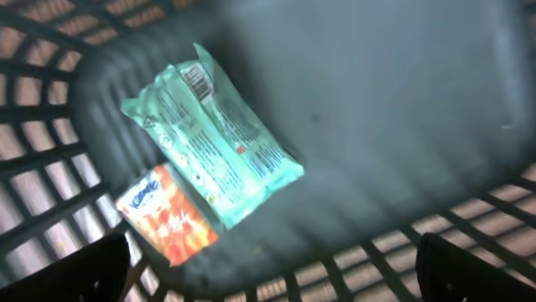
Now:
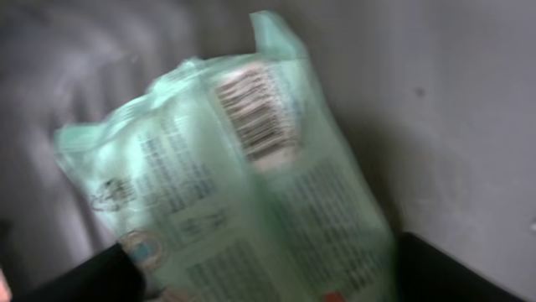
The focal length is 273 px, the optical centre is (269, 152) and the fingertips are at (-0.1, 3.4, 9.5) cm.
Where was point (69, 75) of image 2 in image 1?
[107, 76]
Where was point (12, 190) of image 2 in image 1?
[87, 131]
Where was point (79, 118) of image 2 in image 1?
[113, 96]
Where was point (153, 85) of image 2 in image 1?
[156, 77]
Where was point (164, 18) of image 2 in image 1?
[149, 47]
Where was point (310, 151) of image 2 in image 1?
[219, 93]
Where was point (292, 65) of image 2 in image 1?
[207, 63]
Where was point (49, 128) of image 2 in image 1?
[99, 102]
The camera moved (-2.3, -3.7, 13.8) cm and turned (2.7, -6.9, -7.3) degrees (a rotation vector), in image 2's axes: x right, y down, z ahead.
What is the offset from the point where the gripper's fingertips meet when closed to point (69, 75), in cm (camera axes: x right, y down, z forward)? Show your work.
In image 1: (107, 76)
Lens distortion: small
Without the rotation = (107, 76) rotated by (-2.7, 6.9, 7.3) degrees = (159, 77)
Parallax in x = 159 - 69 = 90 px
Pixels from centre = 159 - 269 = -110 px
Depth = (focal length × move right - pixels from centre × move ahead) / parallax = (273 × (-2.3) - (-110) × 13.8) / 90 = (-627.9 - (-1518)) / 90 = 890.1 / 90 = 9.9 cm
Right of the camera = (x - centre x) × depth / focal length = (69 - 269) × 9.9 / 273 = -7.3 cm
Down from the camera = (y - centre y) × depth / focal length = (75 - 152) × 9.9 / 273 = -2.8 cm
Offset = (right, down, depth) - fingertips = (-7.3, -2.8, 9.9) - (-0.1, 3.4, 9.5) = (-7.2, -6.2, 0.4) cm
Would the fingertips close on that exact spot? no
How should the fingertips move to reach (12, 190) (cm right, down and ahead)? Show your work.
In image 1: (87, 131)
Lens distortion: small
Without the rotation = (87, 131) rotated by (-2.7, 6.9, 7.3) degrees = (135, 126)
Parallax in x = 135 - 12 = 123 px
Pixels from centre = 135 - 269 = -134 px
Depth = (focal length × move right - pixels from centre × move ahead) / parallax = (273 × (-2.3) - (-134) × 13.8) / 123 = (-627.9 - (-1849.2)) / 123 = 1221.3 / 123 = 9.9 cm
Right of the camera = (x - centre x) × depth / focal length = (12 - 269) × 9.9 / 273 = -9.3 cm
Down from the camera = (y - centre y) × depth / focal length = (190 - 152) × 9.9 / 273 = 1.4 cm
Offset = (right, down, depth) - fingertips = (-9.3, 1.4, 9.9) - (-0.1, 3.4, 9.5) = (-9.2, -2.0, 0.4) cm
Would the fingertips close on that exact spot? no
